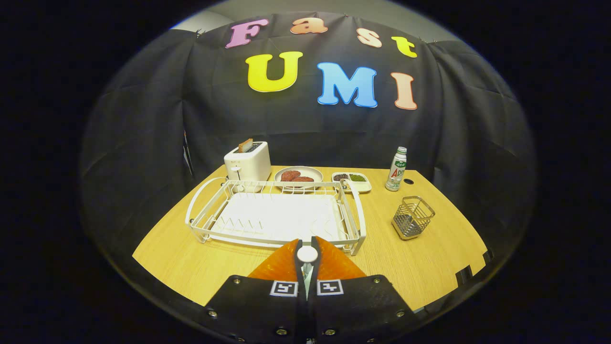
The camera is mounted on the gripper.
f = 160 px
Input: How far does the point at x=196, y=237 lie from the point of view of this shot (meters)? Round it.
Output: approx. 0.31 m
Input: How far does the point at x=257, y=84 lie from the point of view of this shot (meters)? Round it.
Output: approx. 0.67 m
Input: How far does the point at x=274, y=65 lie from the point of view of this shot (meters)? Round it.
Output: approx. 0.62 m
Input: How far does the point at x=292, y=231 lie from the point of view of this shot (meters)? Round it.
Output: approx. 0.39 m
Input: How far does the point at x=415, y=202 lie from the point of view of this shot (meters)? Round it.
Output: approx. 0.49 m
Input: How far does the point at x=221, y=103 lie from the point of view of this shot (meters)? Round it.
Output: approx. 0.69 m
